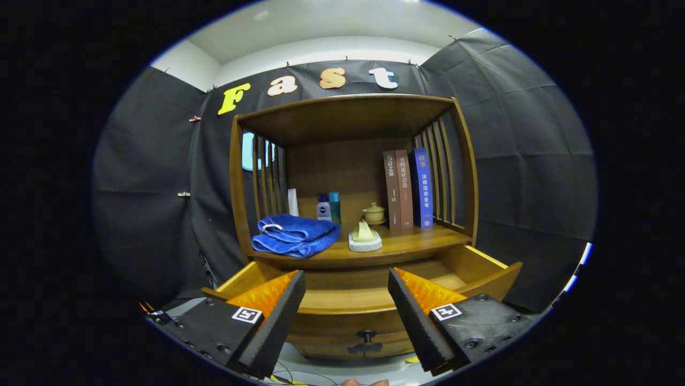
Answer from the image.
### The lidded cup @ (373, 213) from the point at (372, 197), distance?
About 115 millimeters, straight-line.

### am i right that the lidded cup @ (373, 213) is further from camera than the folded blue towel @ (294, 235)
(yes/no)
yes

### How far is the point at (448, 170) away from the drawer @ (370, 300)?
Approximately 422 millimeters.

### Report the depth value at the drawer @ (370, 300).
Depth: 320 millimeters.

